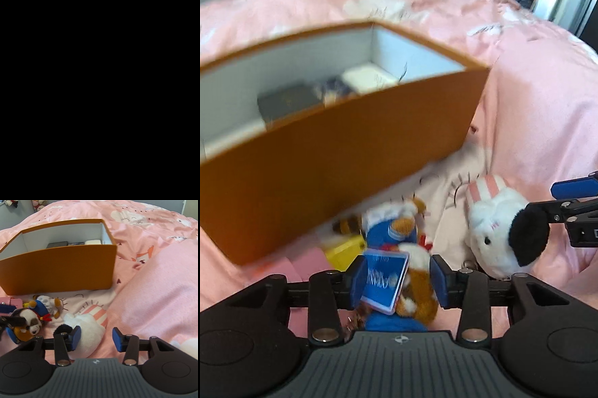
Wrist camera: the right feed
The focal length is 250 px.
<question>In terms of depth, which comes first from the camera: the yellow box near [345, 253] or the spot at [366, 115]? Tell me briefly.</question>
<answer>The spot at [366, 115] is nearer.</answer>
<question>Distance between the spot at [211, 219] and the yellow box near [345, 253] please
No need to be exact. Tell me briefly.</question>
<answer>I get 0.10 m.</answer>
<question>What's the length of the vector from the spot at [313, 43] to the spot at [448, 89]? No need to be exact. Tell me briefly.</question>
<answer>My estimate is 0.18 m.</answer>
<question>What's nearer the camera in this picture, the spot at [448, 89] or the spot at [313, 43]? Tell me briefly.</question>
<answer>The spot at [448, 89] is nearer.</answer>
<question>Which is nearer to the camera, would you say: the spot at [221, 39] or the spot at [559, 261]? Tell me briefly.</question>
<answer>The spot at [559, 261] is nearer.</answer>
<question>Tell me how far into the scene the spot at [211, 219] sits, measured from the camera. No need to be exact. Tell me briefly.</question>
<answer>About 0.12 m.</answer>
<question>How far does the camera sit from the spot at [431, 390]? No need to be exact. Tell me briefly.</question>
<answer>I'd say 0.04 m.</answer>
<question>How far do you reckon the spot at [221, 39] is from the spot at [431, 390]? No need to be exact. Tell me briefly.</question>
<answer>~0.50 m</answer>
